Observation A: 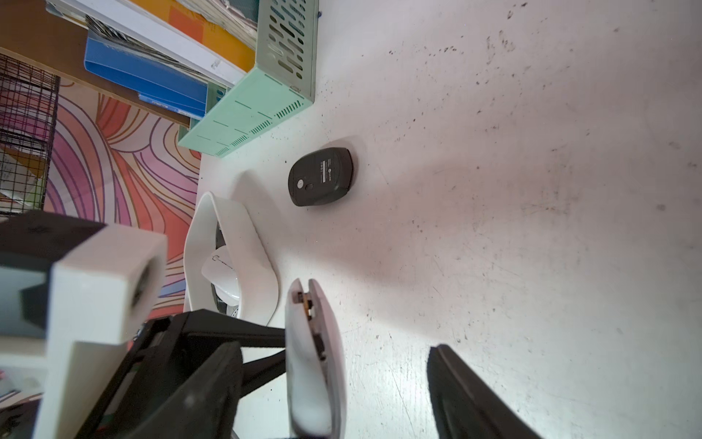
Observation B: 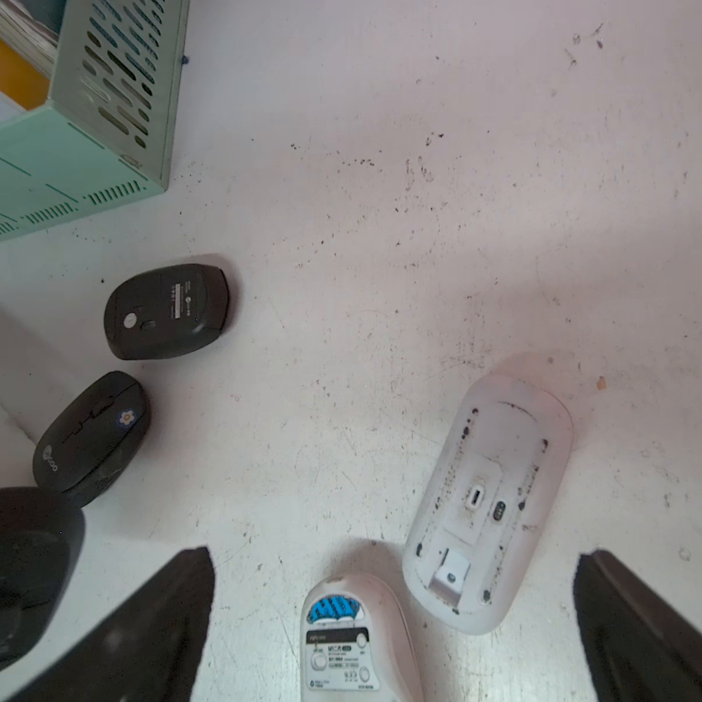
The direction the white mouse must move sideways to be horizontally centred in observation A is right.
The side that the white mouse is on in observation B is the right.
